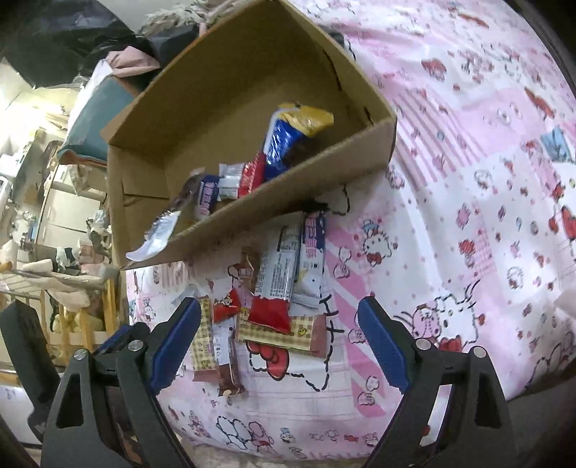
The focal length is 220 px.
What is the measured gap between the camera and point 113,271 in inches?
53.77

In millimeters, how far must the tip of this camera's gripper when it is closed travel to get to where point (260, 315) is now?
60

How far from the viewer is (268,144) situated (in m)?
0.182

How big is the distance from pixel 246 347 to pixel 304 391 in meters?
0.074

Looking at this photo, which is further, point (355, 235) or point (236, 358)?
point (236, 358)

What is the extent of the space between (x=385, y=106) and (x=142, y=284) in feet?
1.283

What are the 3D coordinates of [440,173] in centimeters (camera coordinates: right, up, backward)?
(13.0, 5.3, -13.9)

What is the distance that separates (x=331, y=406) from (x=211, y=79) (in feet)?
1.161

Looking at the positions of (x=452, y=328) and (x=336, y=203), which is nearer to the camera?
(x=452, y=328)

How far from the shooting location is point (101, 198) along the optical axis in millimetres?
2043

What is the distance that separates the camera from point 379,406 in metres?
0.124

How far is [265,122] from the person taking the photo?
0.224m

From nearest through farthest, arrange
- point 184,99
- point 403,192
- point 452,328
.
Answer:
point 452,328
point 403,192
point 184,99

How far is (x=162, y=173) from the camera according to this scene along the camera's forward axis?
0.298 meters

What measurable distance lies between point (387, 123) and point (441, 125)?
0.111 meters

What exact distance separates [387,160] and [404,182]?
0.024 metres

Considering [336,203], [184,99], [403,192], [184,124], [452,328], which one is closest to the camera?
[452,328]

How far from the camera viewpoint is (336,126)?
0.621ft

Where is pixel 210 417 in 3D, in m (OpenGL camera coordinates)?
(-0.085, -0.221, -0.200)

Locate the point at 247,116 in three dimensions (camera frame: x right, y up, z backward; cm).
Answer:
(-3.8, 14.8, -23.5)

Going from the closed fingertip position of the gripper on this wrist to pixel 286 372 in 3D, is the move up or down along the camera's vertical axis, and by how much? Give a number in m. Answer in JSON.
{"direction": "down", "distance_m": 0.085}

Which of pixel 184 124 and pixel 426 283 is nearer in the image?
pixel 426 283

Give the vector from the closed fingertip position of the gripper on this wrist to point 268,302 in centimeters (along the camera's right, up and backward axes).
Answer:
(-1.0, -1.6, -5.1)

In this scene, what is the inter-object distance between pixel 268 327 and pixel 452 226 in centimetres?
17.4

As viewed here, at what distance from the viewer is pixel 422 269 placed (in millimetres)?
140

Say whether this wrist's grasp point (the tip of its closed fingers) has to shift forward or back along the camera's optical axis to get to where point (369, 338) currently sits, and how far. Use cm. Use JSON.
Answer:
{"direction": "back", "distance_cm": 3.7}

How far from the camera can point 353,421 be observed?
0.423 feet
